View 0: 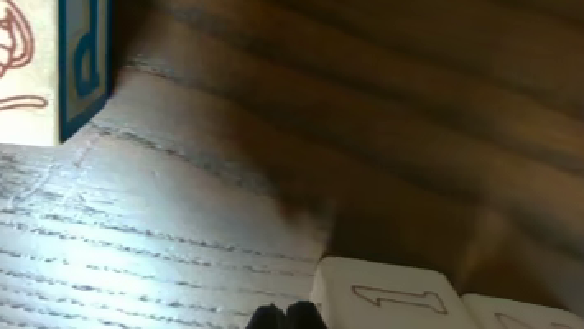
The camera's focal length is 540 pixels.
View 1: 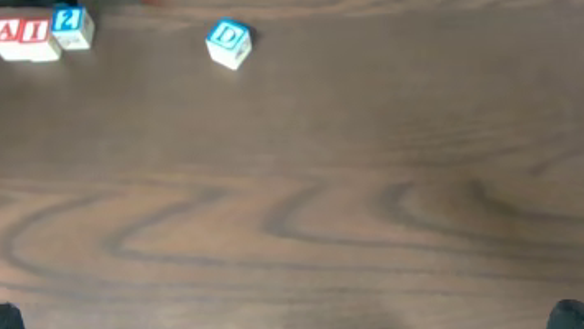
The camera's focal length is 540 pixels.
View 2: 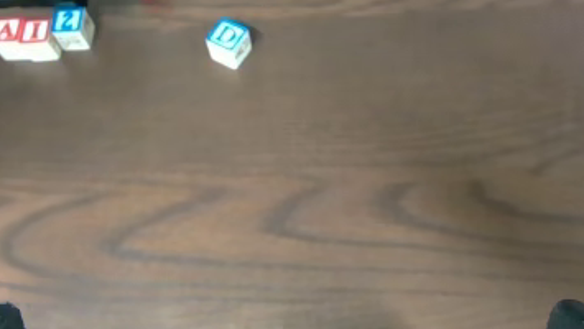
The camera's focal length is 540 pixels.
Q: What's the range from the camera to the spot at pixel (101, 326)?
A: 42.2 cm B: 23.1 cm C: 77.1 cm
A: A
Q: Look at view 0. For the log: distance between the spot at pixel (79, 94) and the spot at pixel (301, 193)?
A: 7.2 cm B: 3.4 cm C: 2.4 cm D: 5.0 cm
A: D
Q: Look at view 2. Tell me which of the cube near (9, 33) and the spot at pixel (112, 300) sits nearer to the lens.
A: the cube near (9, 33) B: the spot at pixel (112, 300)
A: B
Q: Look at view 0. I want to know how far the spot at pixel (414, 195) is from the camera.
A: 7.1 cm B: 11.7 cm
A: B
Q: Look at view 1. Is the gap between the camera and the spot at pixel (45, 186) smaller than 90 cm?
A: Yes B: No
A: A
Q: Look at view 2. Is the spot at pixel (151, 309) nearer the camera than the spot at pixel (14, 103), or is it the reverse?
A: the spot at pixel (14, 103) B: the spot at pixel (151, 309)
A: B
